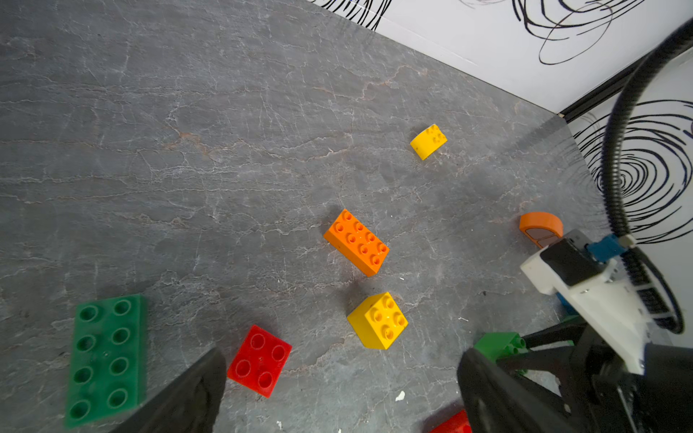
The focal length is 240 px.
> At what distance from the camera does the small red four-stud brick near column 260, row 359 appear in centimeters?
15.8 cm
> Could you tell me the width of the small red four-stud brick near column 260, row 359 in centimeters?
3.1 cm
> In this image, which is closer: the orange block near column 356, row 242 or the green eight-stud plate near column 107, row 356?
the green eight-stud plate
